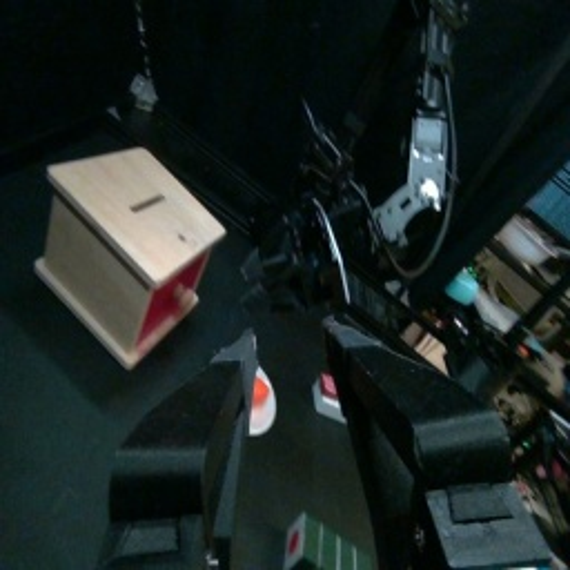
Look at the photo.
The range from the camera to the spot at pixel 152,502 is 7 cm.
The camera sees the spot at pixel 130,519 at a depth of 7 cm.
